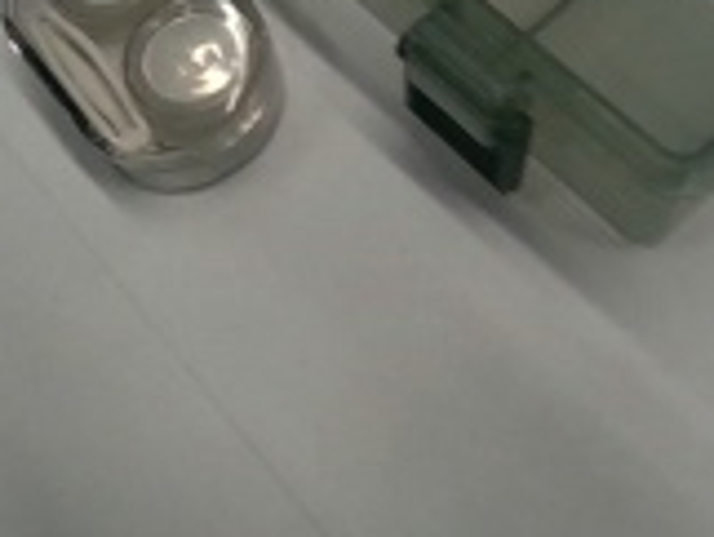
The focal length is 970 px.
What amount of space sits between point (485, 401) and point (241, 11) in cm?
8.5

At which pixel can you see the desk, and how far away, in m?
(348,530), 0.166 m

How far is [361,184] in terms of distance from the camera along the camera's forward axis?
18.5 cm

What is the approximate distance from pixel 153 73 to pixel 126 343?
0.051m

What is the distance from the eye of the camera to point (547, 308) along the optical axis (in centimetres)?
17.3

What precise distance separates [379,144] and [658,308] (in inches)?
2.37

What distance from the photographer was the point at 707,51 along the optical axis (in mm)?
182

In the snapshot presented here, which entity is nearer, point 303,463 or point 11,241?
point 303,463

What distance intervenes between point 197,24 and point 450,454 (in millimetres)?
92

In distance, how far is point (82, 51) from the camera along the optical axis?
18.3 centimetres

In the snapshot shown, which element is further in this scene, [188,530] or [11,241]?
[11,241]

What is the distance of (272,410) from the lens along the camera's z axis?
174 mm

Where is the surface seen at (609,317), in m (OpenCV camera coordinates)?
(0.045, 0.008, 0.171)

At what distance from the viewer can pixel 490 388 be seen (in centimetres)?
17.0

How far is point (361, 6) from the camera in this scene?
0.645 ft

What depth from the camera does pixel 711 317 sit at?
0.551 ft

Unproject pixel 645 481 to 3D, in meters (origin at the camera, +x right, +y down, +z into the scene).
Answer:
(0.048, 0.035, 0.162)
